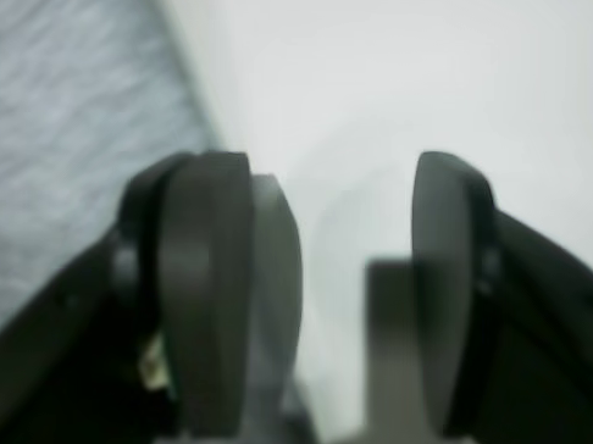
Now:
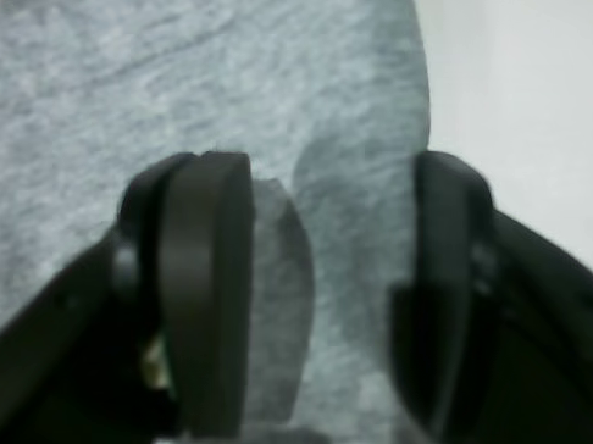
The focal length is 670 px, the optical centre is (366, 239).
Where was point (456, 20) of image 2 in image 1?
[206, 22]
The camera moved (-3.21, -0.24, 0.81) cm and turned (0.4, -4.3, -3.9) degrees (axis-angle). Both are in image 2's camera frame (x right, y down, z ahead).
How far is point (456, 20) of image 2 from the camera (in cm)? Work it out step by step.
Match in image 1: (206, 22)
Lens distortion: small
Without the rotation = (206, 22) rotated by (-0.4, 4.3, 3.9) degrees = (273, 22)
Shift in x = 273 − 456 = -183 px
Pixels from centre = 273 − 366 = -93 px
Depth = (focal length × move right − pixels from centre × move ahead) / shift = (670 × (-3.21) − (-93) × 0.81) / (-183) = (-2150.7 − (-75.33)) / (-183) = -2075.37 / (-183) = 11.3 cm
